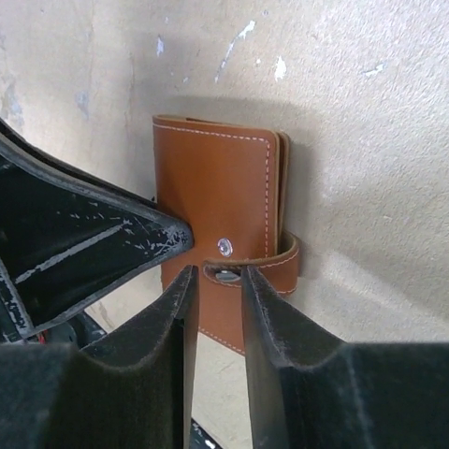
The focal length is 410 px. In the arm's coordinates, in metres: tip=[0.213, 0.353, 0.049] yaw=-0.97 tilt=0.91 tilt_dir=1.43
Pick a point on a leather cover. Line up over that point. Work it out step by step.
Leather cover: at (220, 161)
Going straight down, the gripper lands at: (258, 255)
Gap right in the image ≈ -0.018 m
Gap up in the image ≈ 0.037 m
Image right, in the arm's axes = (cos(yaw), sin(yaw)) = (cos(-0.97), sin(-0.97)) = (0.565, -0.825)
Image up, in the arm's axes = (-sin(yaw), cos(yaw)) = (0.825, 0.565)
Move = gap right × image right + gap up × image up = -0.018 × (0.565, -0.825) + 0.037 × (0.825, 0.565) = (0.020, 0.036) m
Target = tip + move = (0.213, 0.353) + (0.020, 0.036) = (0.233, 0.389) m
Length of the move = √(0.020² + 0.036²) = 0.041 m
Lined up before the move (within 0.02 m)? 0.041 ≥ 0.02, so no
